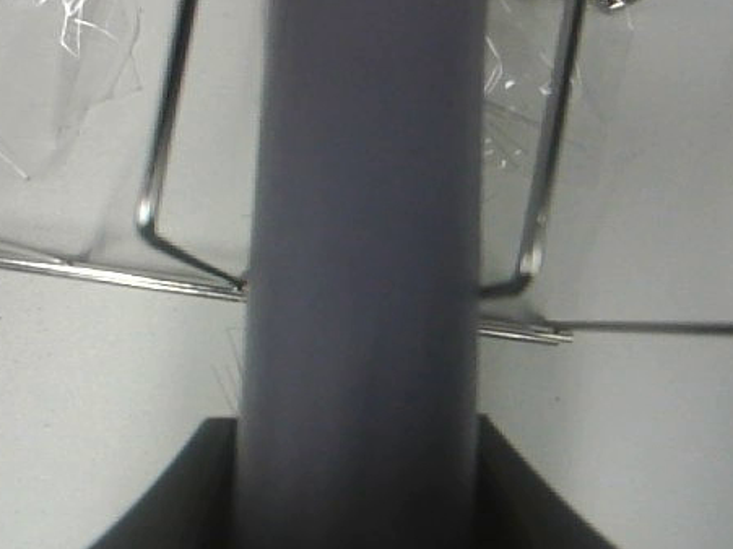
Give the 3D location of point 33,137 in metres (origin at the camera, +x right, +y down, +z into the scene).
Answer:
(-0.081, -0.033, 0.195)

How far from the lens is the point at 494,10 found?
0.20m

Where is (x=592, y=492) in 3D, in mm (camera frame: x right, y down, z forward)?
(55, 53, 201)

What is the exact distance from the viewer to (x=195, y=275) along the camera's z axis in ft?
0.64

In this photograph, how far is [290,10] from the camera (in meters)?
0.10

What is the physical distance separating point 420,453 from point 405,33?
0.156 feet

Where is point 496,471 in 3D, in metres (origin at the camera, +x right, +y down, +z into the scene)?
(0.015, 0.023, 0.097)

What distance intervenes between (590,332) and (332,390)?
0.412ft

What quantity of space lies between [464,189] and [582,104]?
117 millimetres

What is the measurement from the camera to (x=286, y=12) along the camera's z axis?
0.315 ft

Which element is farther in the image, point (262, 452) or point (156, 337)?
point (156, 337)

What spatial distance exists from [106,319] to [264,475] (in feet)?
0.38

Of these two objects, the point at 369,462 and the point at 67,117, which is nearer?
the point at 369,462

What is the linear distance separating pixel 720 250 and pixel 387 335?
14.0 centimetres

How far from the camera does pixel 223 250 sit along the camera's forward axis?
0.20 meters

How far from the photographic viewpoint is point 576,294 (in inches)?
7.90

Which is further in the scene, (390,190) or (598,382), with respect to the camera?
(598,382)

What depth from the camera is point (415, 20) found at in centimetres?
9.3

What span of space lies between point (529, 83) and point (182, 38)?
0.274 ft

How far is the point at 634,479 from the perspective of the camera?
0.661 feet

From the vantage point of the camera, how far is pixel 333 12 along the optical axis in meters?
0.09
